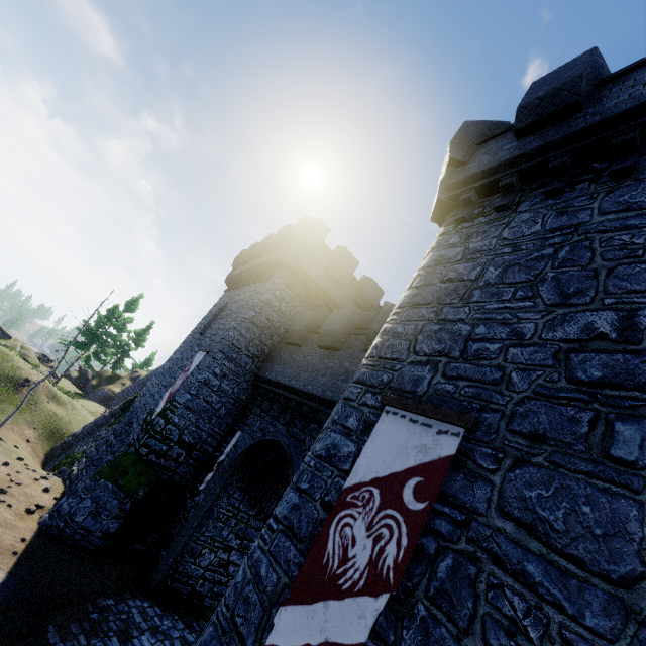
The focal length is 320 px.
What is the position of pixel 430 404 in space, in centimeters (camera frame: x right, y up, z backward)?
(171, -129, -513)

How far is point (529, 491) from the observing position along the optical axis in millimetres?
3508

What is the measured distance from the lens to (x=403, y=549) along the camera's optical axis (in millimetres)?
3906

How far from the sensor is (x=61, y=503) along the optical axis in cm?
1204

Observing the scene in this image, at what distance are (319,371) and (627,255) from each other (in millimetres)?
9446

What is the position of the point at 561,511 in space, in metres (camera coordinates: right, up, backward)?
(2.38, -1.88, -3.22)

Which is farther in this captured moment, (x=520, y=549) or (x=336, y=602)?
(x=336, y=602)

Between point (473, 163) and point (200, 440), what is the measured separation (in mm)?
15148

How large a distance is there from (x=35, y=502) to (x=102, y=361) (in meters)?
25.7

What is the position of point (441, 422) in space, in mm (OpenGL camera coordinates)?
(1720, -1442, -4684)

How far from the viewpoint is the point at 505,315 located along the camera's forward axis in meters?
5.28

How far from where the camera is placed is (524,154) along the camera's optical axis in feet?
23.6

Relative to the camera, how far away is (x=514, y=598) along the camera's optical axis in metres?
3.04

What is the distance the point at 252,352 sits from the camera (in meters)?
16.4

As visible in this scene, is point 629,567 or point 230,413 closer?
point 629,567

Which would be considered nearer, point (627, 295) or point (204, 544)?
point (627, 295)

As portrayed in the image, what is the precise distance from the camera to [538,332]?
4668 millimetres

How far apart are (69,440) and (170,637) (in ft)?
49.2

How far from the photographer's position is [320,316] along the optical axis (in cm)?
1545

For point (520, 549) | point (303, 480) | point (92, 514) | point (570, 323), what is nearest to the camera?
point (520, 549)

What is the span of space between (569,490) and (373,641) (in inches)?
106

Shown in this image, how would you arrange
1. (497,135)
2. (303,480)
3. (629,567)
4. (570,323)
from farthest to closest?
(497,135) → (303,480) → (570,323) → (629,567)

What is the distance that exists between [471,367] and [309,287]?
13.5m
